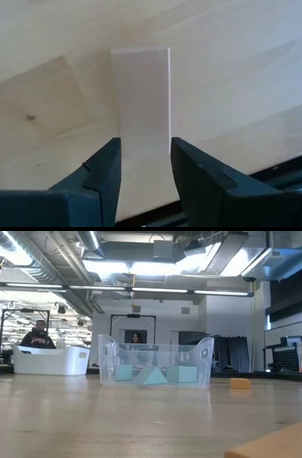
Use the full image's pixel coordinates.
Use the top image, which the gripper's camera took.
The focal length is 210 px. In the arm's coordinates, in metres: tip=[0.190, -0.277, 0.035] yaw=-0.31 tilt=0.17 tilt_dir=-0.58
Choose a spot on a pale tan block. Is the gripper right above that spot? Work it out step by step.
Pale tan block: at (142, 98)
Where the gripper would land: (126, 113)
Offset right in the picture ≈ 0.010 m
Offset up in the picture ≈ 0.011 m
Picture right, in the arm's axes = (cos(yaw), sin(yaw)) = (cos(-0.31), sin(-0.31)) = (0.952, -0.305)
Picture up, in the arm's axes = (-sin(yaw), cos(yaw)) = (0.305, 0.952)
Move = offset right × picture right + offset up × picture up = 0.010 × (0.952, -0.305) + 0.011 × (0.305, 0.952) = (0.013, 0.007) m
Target = tip + move = (0.190, -0.277) + (0.013, 0.007) = (0.203, -0.270) m
Length of the move = √(0.013² + 0.007²) = 0.015 m
Lined up (within 0.02 m)? 0.015 < 0.02, so yes
